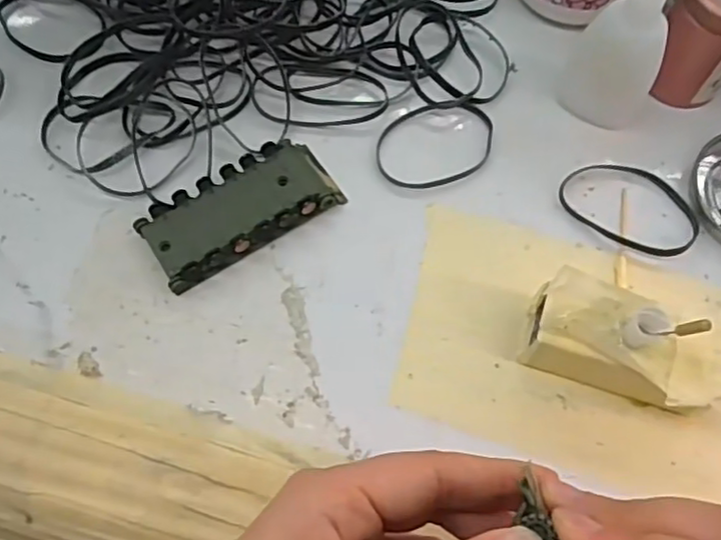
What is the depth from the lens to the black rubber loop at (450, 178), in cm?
34.8
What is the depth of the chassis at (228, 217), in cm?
32.4
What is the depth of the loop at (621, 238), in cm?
33.4
